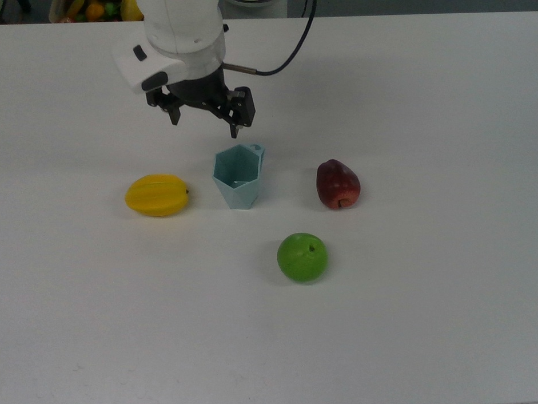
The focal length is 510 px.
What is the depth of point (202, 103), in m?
0.690
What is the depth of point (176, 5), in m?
0.502
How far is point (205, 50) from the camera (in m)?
0.574
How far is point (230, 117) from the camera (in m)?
0.721
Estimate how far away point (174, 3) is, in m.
0.499
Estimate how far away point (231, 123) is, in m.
0.735
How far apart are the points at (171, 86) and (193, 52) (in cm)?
9.2
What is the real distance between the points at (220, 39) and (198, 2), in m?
0.083
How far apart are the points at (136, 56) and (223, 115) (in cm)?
16.0
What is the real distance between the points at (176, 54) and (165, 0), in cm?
7.7
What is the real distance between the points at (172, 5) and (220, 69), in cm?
14.8
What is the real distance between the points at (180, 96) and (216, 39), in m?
0.108
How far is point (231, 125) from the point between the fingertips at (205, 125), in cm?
6.4
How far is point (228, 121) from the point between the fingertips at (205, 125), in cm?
6.7
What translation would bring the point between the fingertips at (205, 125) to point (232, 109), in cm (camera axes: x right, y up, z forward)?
4.7, 1.6, -4.5
